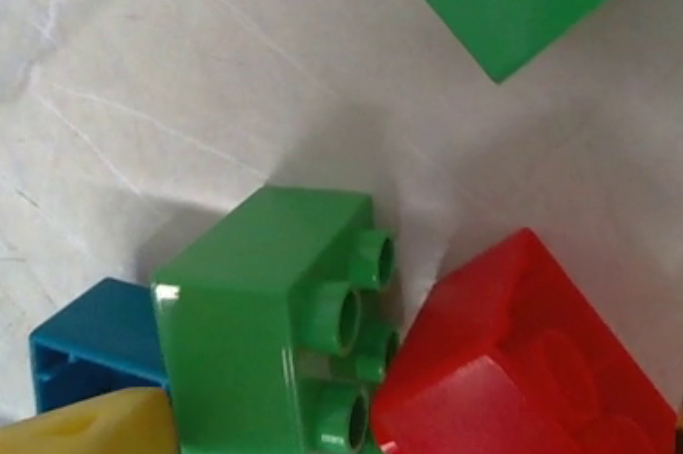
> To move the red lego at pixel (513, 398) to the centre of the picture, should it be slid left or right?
left
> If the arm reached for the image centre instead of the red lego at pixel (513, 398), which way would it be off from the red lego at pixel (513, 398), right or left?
left
